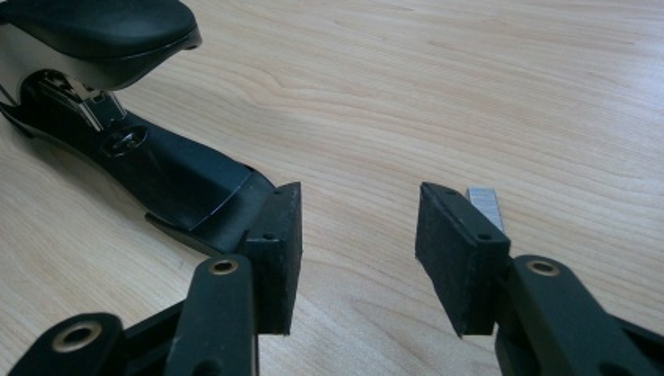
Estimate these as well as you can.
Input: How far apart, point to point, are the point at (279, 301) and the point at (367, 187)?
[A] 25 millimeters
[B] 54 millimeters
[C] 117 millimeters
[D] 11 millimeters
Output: [C] 117 millimeters
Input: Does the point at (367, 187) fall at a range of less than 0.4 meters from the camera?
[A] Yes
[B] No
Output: [A] Yes
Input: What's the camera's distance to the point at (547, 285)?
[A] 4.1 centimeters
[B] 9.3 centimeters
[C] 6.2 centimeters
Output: [C] 6.2 centimeters
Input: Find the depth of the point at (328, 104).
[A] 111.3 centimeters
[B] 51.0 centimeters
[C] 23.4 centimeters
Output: [C] 23.4 centimeters
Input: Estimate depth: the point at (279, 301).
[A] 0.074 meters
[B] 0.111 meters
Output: [A] 0.074 meters
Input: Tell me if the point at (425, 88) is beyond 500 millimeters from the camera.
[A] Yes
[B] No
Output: [B] No
